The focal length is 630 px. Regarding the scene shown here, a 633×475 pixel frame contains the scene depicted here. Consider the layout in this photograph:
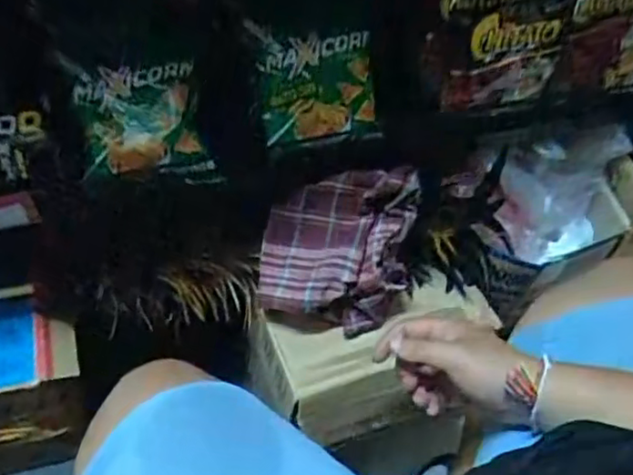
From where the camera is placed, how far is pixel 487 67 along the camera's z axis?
1.989 feet

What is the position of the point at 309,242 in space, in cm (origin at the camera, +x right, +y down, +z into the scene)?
(-0.8, 0.6, 65.2)

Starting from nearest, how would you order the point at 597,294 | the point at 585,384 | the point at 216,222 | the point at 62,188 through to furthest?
the point at 585,384 < the point at 62,188 < the point at 216,222 < the point at 597,294

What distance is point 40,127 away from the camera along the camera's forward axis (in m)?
0.563

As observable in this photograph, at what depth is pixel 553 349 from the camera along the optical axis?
63.7cm

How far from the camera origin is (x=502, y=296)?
79.9cm

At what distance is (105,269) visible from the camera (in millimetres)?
642

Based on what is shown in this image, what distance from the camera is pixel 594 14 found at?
64.7cm

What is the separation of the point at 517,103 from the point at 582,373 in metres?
0.293

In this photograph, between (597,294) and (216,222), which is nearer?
(216,222)

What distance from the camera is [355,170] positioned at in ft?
2.092

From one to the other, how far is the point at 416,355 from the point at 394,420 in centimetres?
23.1

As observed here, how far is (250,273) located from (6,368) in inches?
10.67

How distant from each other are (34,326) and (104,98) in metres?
0.261

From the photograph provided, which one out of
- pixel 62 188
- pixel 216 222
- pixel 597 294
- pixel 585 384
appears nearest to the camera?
pixel 585 384

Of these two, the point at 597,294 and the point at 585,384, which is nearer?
the point at 585,384

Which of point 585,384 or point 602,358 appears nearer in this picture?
point 585,384

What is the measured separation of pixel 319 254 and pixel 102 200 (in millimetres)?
218

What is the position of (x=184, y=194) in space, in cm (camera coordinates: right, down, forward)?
(-12.9, -4.1, 61.0)

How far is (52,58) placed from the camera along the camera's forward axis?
1.859 feet

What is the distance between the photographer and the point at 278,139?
60.6 cm

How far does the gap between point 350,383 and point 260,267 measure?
15.3 cm

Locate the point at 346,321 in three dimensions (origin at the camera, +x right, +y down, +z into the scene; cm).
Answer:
(3.1, 8.8, 65.7)
